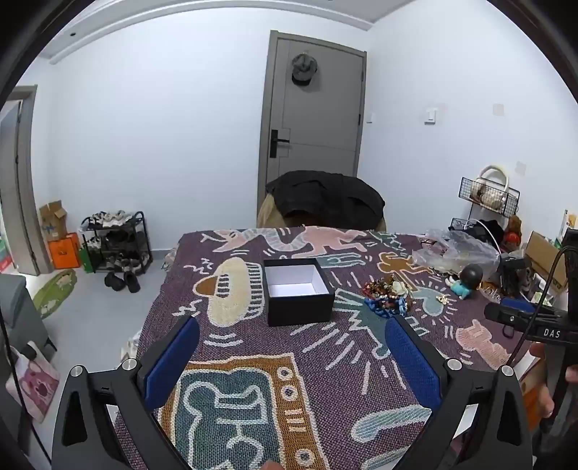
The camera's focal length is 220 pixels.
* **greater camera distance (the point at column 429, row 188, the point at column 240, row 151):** The point at column 240, row 151
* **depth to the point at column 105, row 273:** 1.5 metres
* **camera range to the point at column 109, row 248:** 1.5 metres
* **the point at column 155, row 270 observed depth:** 1.7 metres
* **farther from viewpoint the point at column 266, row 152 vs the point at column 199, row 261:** The point at column 266, row 152
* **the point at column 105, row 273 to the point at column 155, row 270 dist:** 0.6 metres
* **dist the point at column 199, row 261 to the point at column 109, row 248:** 1.6 metres
